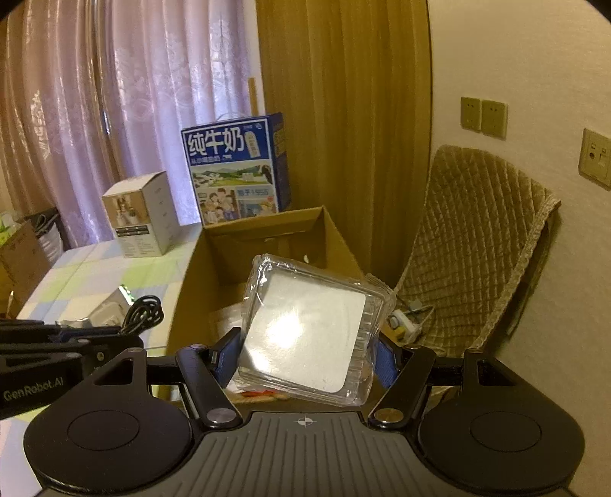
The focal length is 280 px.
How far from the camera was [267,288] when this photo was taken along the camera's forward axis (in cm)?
13.3

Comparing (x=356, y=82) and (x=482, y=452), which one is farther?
(x=356, y=82)

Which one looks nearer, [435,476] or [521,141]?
[435,476]

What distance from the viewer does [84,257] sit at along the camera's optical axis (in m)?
0.678

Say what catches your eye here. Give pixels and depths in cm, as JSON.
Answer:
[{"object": "quilted chair", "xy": [478, 237], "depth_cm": 58.3}, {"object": "box", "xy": [335, 237], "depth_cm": 41.1}]

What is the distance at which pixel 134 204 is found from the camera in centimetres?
56.2

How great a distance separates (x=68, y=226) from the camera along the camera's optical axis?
1345 millimetres

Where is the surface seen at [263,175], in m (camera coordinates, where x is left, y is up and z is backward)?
(0.090, 0.193, -0.594)

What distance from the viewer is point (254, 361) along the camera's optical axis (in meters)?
0.121

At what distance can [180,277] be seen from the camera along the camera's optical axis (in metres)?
0.565

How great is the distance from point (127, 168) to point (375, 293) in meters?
1.642

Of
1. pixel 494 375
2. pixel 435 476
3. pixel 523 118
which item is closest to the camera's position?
pixel 435 476

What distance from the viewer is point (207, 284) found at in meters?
0.435

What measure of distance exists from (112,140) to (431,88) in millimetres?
1523

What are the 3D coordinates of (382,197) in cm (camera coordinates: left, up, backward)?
(-24.2, 21.3, -86.3)

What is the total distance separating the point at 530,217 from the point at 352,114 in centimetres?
52.4

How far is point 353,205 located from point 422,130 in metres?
0.329

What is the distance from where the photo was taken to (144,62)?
105.2 cm
